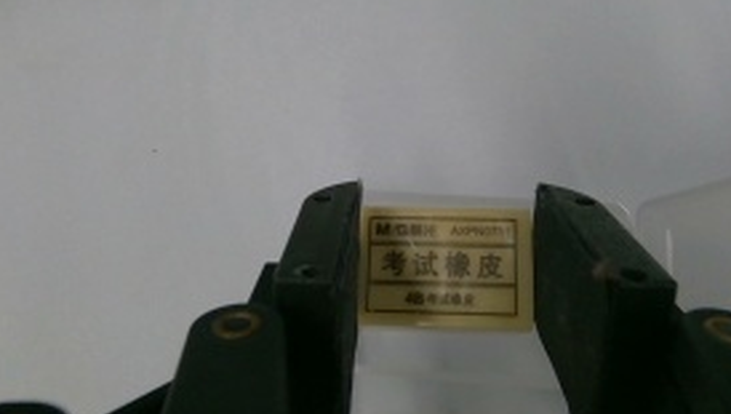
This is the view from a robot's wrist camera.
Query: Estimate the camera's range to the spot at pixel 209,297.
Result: about 163 mm
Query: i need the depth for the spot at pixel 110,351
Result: about 162 mm
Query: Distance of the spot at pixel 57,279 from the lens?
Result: about 169 mm
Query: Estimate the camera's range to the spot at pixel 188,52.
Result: about 183 mm
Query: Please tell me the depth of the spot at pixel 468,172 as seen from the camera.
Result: about 163 mm
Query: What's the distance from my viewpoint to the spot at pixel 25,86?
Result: about 187 mm
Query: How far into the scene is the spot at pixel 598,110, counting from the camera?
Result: about 163 mm
